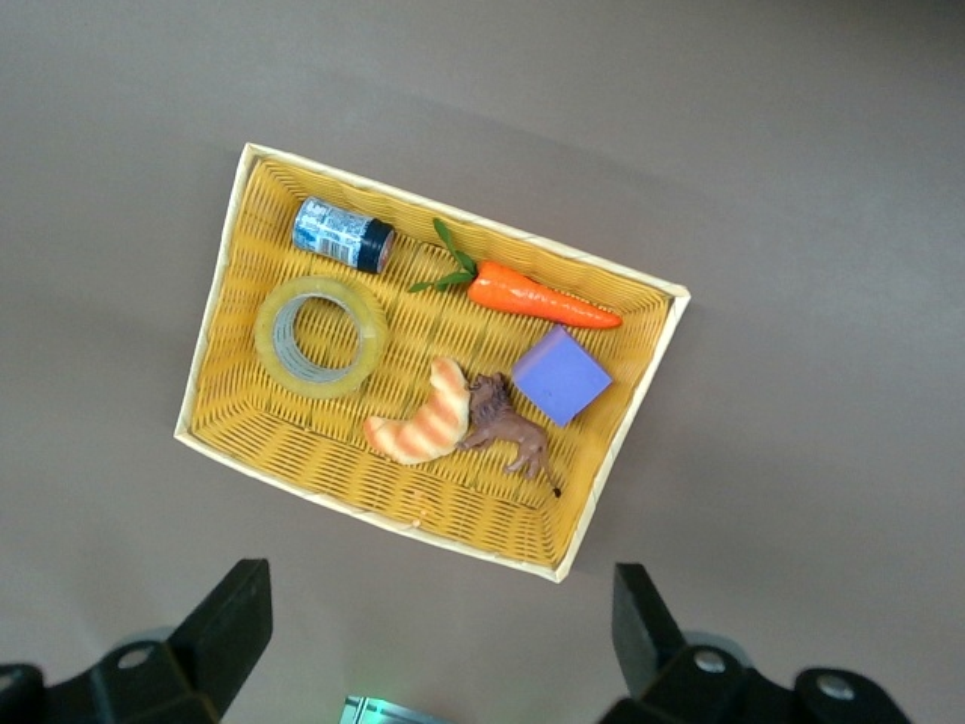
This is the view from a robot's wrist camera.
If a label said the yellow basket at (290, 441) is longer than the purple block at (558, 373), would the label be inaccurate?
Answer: No.
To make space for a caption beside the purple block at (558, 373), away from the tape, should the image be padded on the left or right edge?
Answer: Right.
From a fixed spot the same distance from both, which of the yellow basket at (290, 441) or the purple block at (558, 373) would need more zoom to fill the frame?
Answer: The purple block.
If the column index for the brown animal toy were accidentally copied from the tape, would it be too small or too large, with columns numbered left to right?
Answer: Too small.
